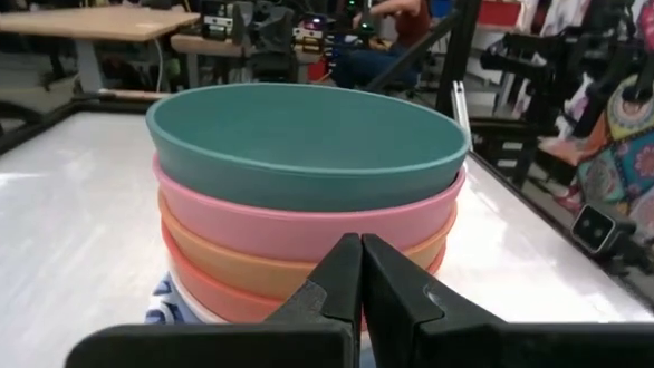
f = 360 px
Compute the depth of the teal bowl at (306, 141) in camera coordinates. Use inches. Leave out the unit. 9.2
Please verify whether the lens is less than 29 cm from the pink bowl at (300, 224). Yes
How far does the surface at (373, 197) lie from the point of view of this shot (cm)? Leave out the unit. 12.1
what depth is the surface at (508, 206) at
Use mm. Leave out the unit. 485
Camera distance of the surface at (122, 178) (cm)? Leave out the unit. 44.8
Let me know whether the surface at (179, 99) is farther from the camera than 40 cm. No
